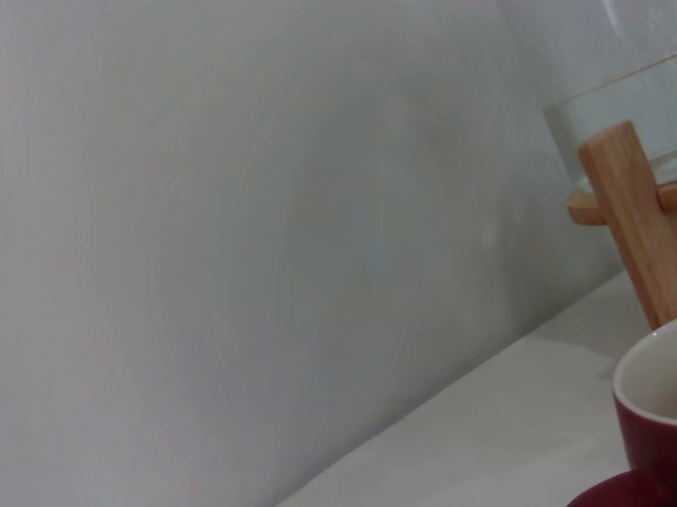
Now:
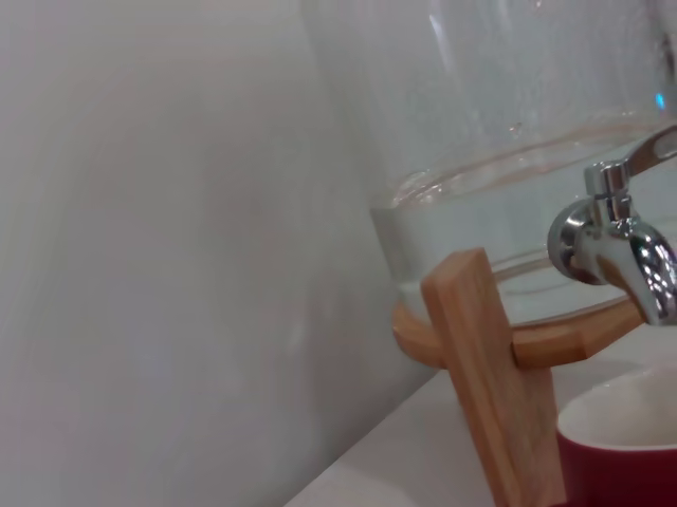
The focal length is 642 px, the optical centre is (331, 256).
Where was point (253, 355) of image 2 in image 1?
[453, 247]
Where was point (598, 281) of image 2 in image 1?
out of view
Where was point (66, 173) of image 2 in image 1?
[315, 110]
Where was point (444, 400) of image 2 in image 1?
[626, 289]
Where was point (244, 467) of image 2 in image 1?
[450, 333]
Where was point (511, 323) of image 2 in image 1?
[658, 181]
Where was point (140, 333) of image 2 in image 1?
[369, 225]
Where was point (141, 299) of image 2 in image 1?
[368, 200]
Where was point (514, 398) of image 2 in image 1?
[659, 235]
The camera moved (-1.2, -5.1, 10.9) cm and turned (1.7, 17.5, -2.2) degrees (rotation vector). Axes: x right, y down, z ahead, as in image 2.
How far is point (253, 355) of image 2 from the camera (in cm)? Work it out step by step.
In image 1: (453, 247)
Lens distortion: small
Without the rotation = (453, 247) rotated by (-1.7, -17.5, 2.2) degrees = (255, 267)
Disparity in y = 267 - 355 = -88 px
Pixels from centre = 267 - 256 = 11 px
Depth = (focal length * move down - pixels from centre * move ahead) / disparity = (642 * (-5.1) - 11 * 10.9) / (-88) = (-3274.2 - 119.9) / (-88) = -3394.1 / (-88) = 38.6 cm
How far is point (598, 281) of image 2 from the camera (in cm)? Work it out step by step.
In image 1: out of view, so can't triangulate
Depth by eye ~ 23.5 cm
